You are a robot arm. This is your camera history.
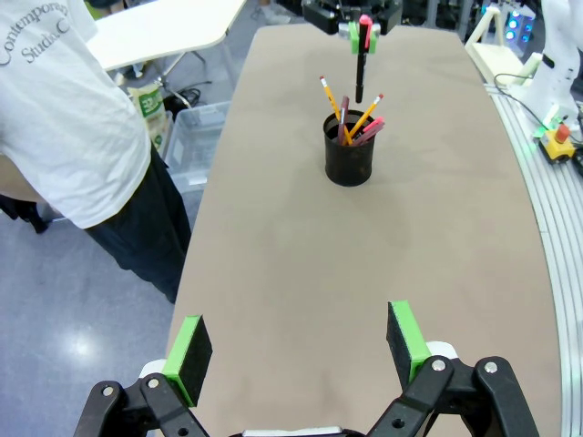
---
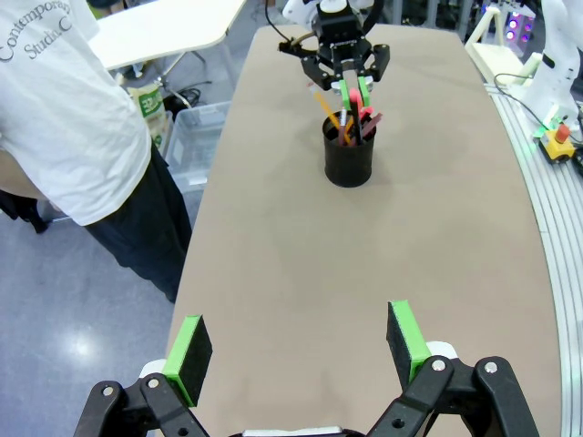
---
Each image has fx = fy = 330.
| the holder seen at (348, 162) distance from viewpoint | 505 mm. |
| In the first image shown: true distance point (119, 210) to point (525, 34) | 3511 mm. |
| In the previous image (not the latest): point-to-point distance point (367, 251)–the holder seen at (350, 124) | 206 mm. |
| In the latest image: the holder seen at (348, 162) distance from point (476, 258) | 254 mm. |
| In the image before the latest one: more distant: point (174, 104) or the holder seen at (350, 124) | Point (174, 104). |
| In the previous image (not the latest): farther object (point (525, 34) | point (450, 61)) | Point (525, 34). |
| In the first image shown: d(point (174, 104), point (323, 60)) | 1654 mm. |
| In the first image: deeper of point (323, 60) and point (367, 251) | Point (323, 60). |
